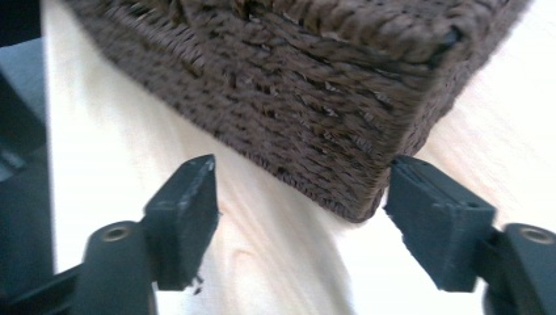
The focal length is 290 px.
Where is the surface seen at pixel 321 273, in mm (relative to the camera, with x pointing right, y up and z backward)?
(23, -61, -149)

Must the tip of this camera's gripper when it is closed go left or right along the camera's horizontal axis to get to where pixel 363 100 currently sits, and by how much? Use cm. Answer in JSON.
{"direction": "right", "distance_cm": 2.1}

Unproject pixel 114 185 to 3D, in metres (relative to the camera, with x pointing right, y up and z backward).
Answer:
(-0.107, -0.019, -0.187)

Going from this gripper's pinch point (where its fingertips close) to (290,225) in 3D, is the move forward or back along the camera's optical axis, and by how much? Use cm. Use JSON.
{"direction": "forward", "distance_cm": 5.1}

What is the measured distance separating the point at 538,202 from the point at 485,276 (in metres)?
0.132

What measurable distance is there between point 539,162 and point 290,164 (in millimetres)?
150

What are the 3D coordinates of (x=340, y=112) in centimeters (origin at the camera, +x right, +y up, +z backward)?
(2.4, 1.7, -10.8)

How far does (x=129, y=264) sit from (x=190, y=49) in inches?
4.62

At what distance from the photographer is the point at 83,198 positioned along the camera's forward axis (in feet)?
0.603

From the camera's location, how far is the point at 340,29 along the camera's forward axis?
0.085 metres

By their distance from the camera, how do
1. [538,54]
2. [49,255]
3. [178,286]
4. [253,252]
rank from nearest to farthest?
[178,286] → [253,252] → [538,54] → [49,255]

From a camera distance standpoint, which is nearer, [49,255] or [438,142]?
[438,142]

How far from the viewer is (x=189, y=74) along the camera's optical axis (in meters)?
0.163

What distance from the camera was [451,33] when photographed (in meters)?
0.070

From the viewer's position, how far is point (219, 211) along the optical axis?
171 millimetres

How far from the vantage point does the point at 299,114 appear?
0.407ft

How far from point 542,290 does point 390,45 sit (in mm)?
63

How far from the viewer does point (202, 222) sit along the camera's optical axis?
83 millimetres

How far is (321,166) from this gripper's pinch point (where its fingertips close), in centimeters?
3.1

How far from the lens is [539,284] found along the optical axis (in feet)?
0.167

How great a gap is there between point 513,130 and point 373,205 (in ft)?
0.374

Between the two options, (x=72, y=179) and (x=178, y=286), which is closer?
(x=178, y=286)

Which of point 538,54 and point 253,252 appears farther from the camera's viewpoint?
point 538,54

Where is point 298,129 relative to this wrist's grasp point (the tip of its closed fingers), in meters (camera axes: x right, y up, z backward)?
(0.001, 0.019, -0.020)

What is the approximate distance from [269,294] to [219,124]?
103 mm

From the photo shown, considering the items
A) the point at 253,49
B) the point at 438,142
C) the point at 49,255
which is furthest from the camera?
the point at 49,255

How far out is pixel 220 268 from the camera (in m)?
0.155
